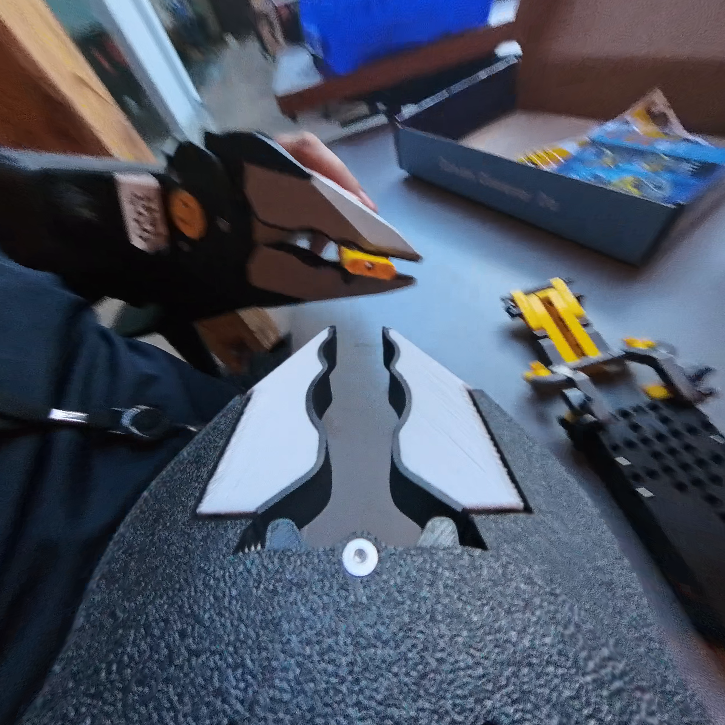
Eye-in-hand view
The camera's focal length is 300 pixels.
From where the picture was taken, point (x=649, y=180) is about 30.2 cm away.
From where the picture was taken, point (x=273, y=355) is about 43.3 cm away.
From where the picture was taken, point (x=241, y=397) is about 9.3 cm away.
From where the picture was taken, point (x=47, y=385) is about 20.3 cm away.
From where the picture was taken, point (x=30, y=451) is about 17.9 cm away.
